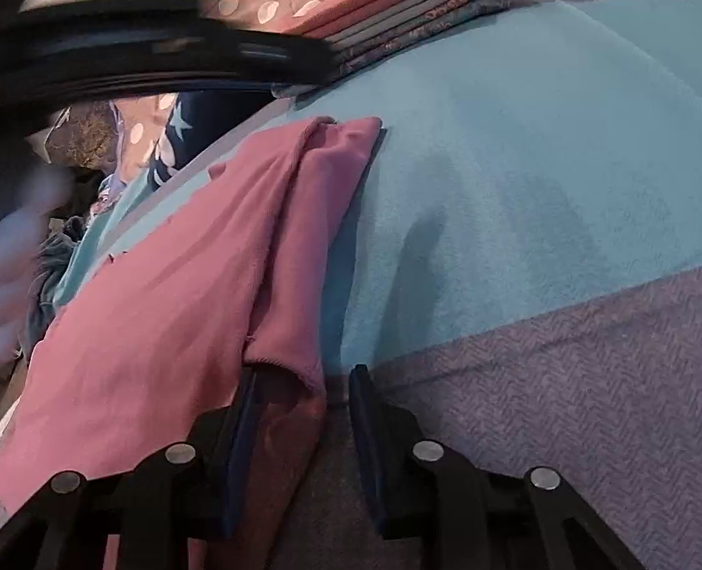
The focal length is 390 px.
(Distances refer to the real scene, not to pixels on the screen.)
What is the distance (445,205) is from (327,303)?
0.195 feet

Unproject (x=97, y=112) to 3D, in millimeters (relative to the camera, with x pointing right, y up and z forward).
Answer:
(-909, 635, 1108)

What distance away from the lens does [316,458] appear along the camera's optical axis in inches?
4.47

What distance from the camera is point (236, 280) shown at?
152 mm

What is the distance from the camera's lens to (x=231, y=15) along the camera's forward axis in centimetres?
83.8

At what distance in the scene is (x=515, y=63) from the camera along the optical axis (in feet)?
0.59

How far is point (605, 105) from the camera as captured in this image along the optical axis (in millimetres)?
131

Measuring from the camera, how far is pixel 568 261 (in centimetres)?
10.7

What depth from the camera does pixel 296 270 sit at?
14.5 cm

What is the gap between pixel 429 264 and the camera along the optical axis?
135 mm

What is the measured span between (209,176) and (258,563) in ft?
0.95

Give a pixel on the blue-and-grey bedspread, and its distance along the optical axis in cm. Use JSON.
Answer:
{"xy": [599, 184], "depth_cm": 11.4}

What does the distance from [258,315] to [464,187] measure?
0.09m

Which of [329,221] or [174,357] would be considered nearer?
[174,357]

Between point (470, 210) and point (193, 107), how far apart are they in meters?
0.41

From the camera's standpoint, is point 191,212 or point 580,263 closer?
point 580,263

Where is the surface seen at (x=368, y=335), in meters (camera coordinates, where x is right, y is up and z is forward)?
(0.006, -0.017, 0.131)

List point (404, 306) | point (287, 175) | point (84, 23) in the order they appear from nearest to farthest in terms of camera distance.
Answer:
1. point (84, 23)
2. point (404, 306)
3. point (287, 175)
